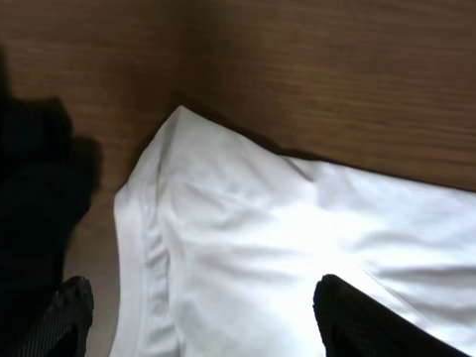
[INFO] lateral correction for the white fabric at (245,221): right
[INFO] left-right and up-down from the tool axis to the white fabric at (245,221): 1.2 inches to the right; 2.4 inches down
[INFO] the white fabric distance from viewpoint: 9.5 inches
